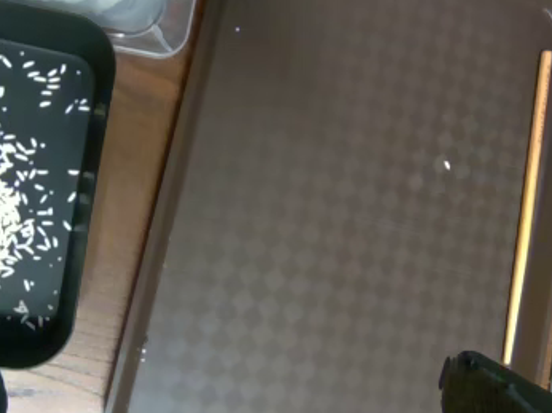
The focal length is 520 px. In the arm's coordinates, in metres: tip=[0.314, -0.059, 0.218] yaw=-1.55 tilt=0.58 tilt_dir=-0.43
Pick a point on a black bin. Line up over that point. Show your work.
Black bin: at (80, 198)
Going straight down, the gripper lands at: (113, 275)
Gap right in the image ≈ -0.020 m
Gap up in the image ≈ 0.047 m
Image right, in the arm's axes = (cos(yaw), sin(yaw)) = (cos(-1.55), sin(-1.55)) = (0.021, -1.000)
Image up, in the arm's axes = (-sin(yaw), cos(yaw)) = (1.000, 0.021)
Move = gap right · image right + gap up · image up = -0.020 · (0.021, -1.000) + 0.047 · (1.000, 0.021) = (0.047, 0.021) m
New position = tip + move = (0.314, -0.059) + (0.047, 0.021) = (0.361, -0.038) m
Distance to move = √(0.047² + 0.021²) = 0.051 m
Already lined up (within 0.02 m)? 0.051 ≥ 0.02, so no
